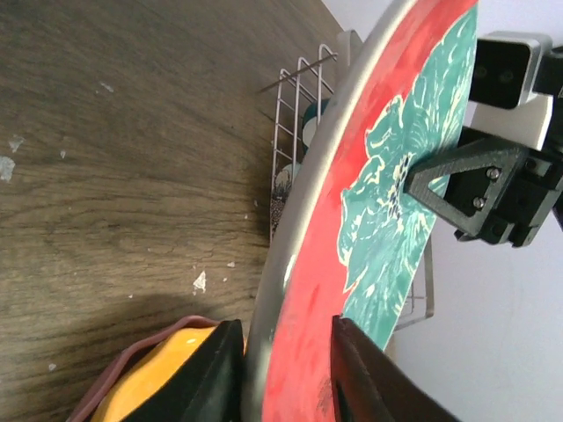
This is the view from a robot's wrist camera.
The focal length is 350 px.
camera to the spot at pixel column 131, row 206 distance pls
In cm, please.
Depth: 24.7 cm.
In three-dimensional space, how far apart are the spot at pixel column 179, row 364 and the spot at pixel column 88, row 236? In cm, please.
10.2 cm
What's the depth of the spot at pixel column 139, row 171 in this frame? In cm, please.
About 25.4 cm.
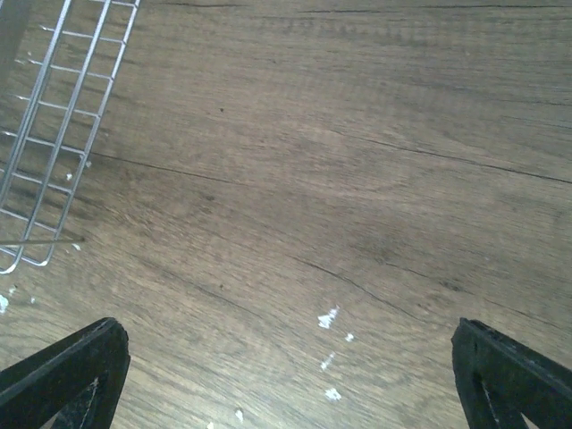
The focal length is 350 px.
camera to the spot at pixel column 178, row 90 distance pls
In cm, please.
Depth: 27.2 cm.
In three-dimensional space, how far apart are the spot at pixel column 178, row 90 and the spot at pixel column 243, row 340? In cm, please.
19.4 cm
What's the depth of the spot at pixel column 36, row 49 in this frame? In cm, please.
About 32.2 cm.
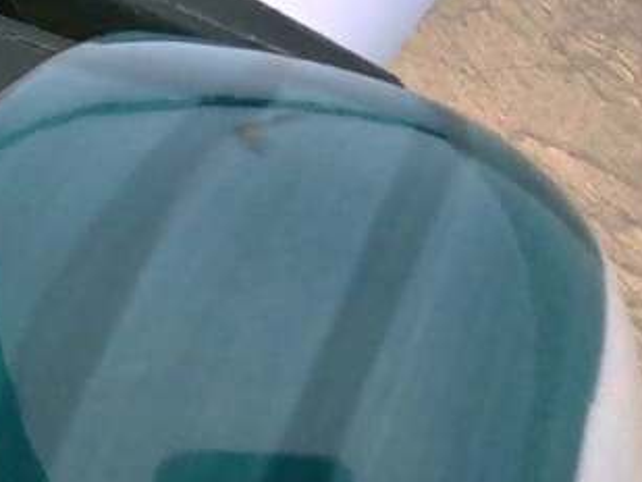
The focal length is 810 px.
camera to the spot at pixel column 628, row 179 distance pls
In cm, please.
Depth: 40.9 cm.
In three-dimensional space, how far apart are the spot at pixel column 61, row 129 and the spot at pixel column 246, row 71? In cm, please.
1.7 cm
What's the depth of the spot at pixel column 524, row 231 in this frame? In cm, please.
About 6.3 cm.
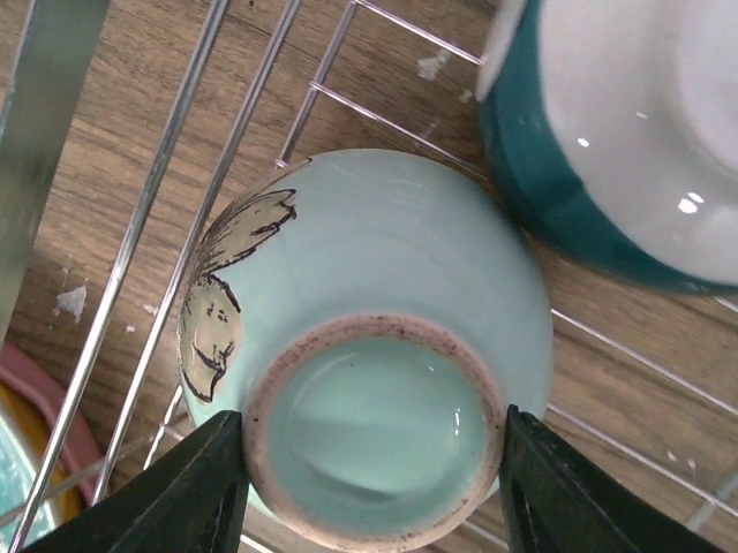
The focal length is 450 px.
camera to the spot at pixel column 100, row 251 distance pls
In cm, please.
Depth: 20.6 cm.
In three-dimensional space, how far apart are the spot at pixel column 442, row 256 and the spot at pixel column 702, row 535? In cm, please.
19.4 cm
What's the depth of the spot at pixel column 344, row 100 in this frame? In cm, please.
About 17.7 cm.
